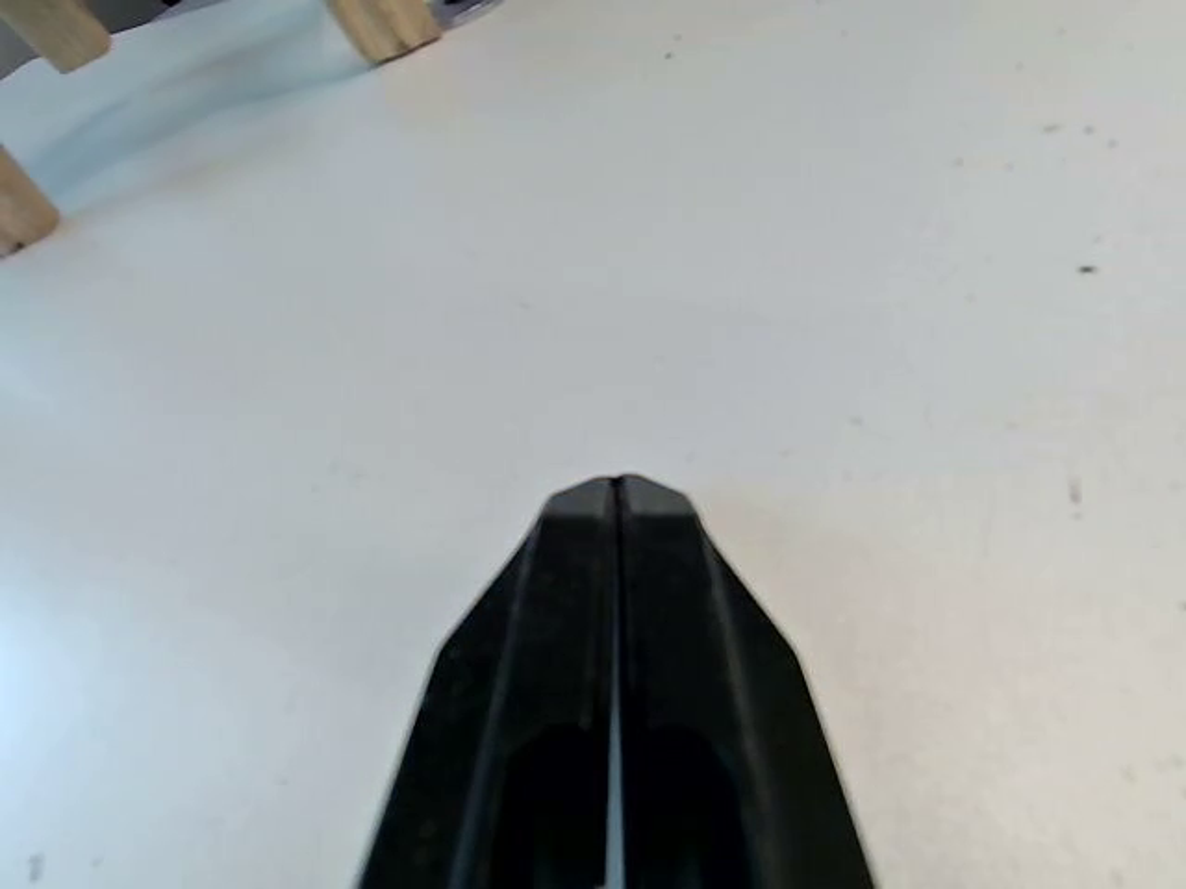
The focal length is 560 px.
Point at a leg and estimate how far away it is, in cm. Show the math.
Location: (384, 28)
Edges: (345, 32), (440, 32)
Apparent size = 440 − 345 = 95 px
Real size ≈ 4.3 cm
Distance = focal length × real size / apparent size = 560 × 4.3 / 95 = 25.3 cm
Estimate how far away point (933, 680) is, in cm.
8.0
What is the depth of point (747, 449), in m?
0.11
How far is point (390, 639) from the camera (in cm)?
10.2
